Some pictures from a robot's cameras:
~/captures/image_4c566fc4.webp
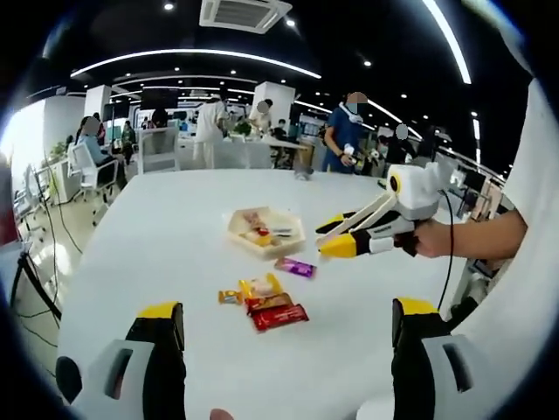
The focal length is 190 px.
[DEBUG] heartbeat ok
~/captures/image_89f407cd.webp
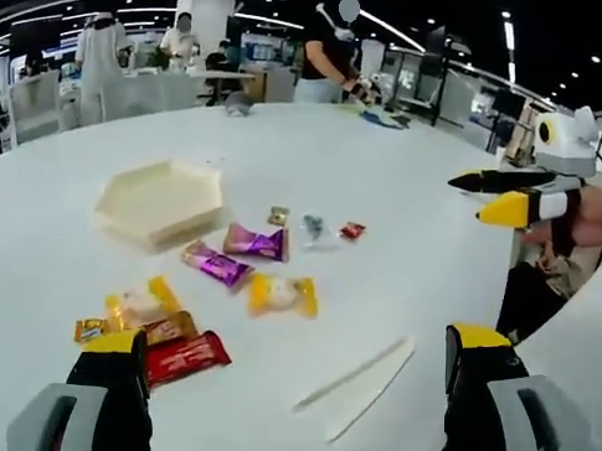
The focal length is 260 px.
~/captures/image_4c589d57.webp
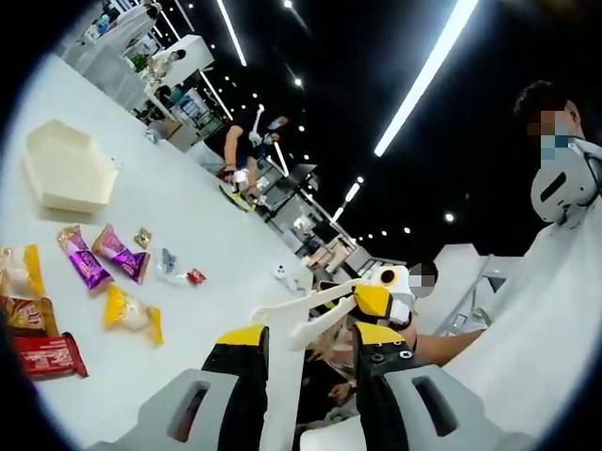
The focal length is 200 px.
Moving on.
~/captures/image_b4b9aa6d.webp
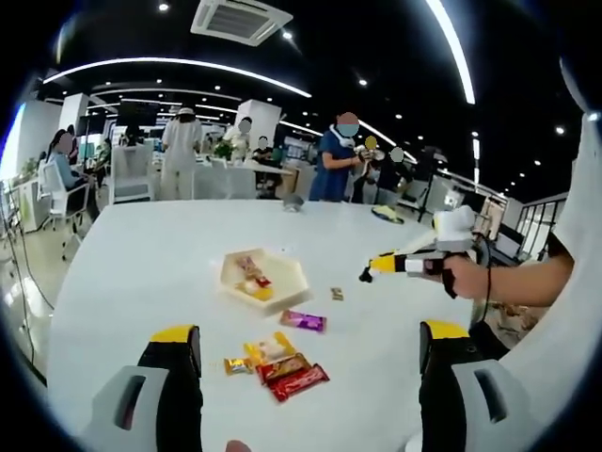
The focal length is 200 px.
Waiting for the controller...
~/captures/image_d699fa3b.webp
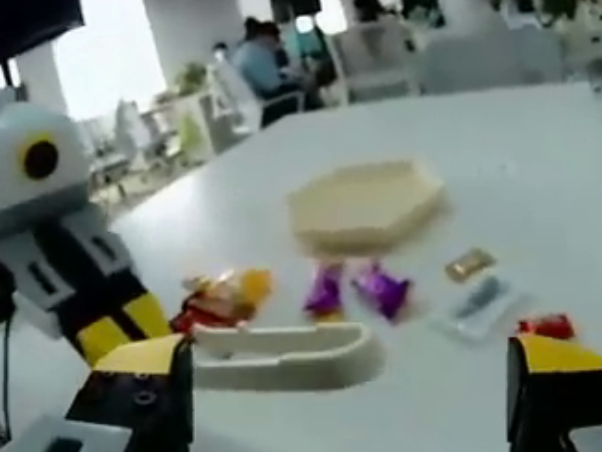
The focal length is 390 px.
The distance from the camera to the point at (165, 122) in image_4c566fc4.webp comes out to 140cm.
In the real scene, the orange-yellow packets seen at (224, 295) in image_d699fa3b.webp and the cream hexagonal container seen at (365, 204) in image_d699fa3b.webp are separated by 23cm, point to point.
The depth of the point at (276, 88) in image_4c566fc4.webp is 477cm.
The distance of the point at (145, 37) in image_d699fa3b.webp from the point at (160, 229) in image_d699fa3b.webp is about 550cm.
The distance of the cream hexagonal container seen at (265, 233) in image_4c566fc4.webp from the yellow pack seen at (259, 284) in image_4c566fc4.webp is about 18cm.
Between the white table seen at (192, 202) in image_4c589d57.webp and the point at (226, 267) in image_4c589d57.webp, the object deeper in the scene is the white table seen at (192, 202) in image_4c589d57.webp.
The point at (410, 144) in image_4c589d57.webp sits 236cm from the camera.
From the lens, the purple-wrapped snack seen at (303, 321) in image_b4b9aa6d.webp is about 36cm away.
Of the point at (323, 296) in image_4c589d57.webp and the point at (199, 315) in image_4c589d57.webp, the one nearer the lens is the point at (323, 296) in image_4c589d57.webp.
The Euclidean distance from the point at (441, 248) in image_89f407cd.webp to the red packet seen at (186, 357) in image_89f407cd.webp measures 41cm.
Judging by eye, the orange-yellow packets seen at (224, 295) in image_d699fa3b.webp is 41cm from the camera.
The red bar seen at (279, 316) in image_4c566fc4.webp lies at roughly 27cm from the camera.
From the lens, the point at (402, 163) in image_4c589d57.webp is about 281cm away.
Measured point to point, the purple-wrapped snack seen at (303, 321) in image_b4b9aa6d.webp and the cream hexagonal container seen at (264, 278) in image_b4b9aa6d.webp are 15cm apart.
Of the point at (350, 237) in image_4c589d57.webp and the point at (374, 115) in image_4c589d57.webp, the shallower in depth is the point at (374, 115) in image_4c589d57.webp.
